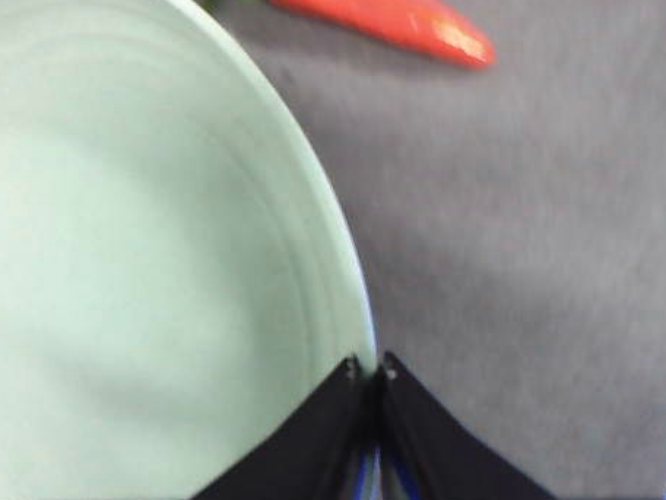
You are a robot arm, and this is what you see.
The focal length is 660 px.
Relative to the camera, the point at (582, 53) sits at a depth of 0.323 m.
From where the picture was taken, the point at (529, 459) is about 0.292 m away.
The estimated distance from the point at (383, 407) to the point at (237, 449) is 0.068 m.
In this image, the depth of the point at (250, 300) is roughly 0.160 m.
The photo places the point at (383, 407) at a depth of 0.109 m.
